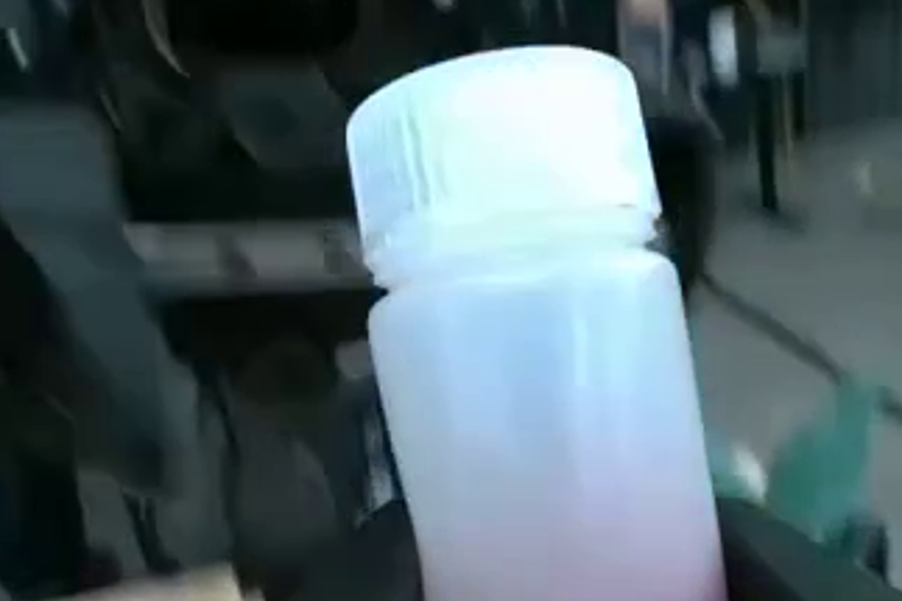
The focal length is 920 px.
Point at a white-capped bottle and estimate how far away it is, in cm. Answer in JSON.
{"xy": [531, 328], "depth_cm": 8.3}
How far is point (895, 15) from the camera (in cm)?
475.6
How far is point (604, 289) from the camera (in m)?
0.084
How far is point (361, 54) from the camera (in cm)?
18.6
